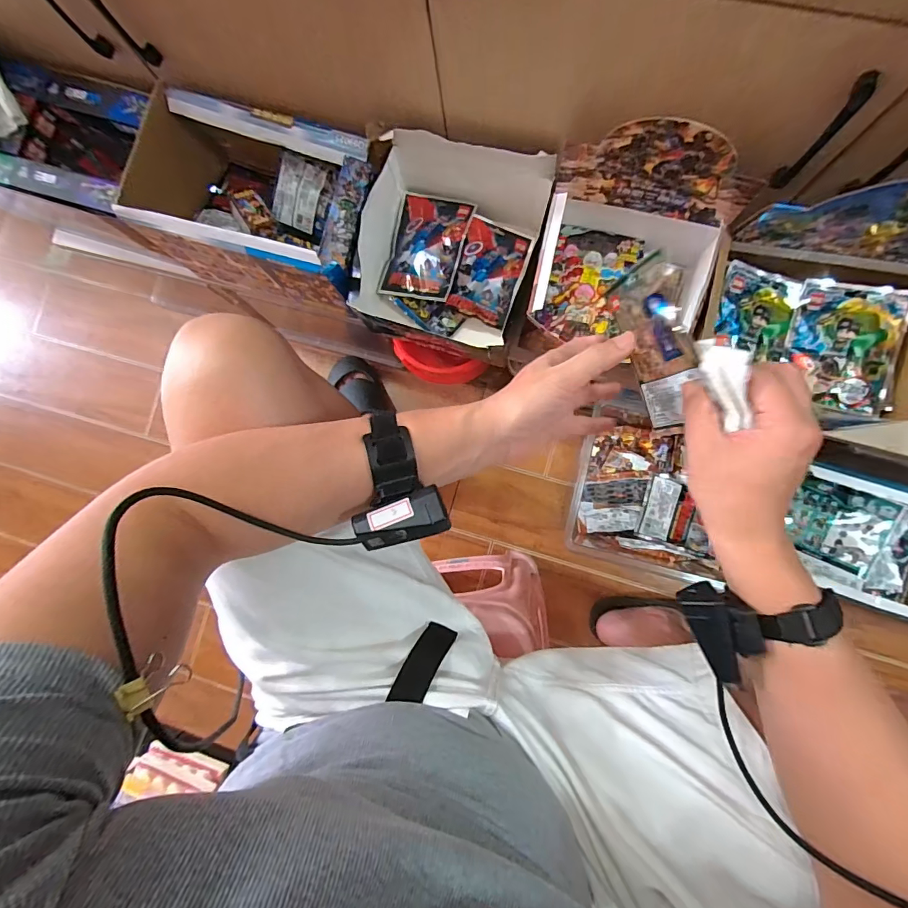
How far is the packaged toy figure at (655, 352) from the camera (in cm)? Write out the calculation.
Opposite edges: (644, 258), (674, 429)
Physical size ~ 15.8 cm
Size in the image = sqrt((674 - 644)**2 + (429 - 258)**2) = 174 px
Focal length ~ 440 px
Distance from the camera = focal length * physical size / size in the image = 440 * 15.8 / 174 = 40.0 cm
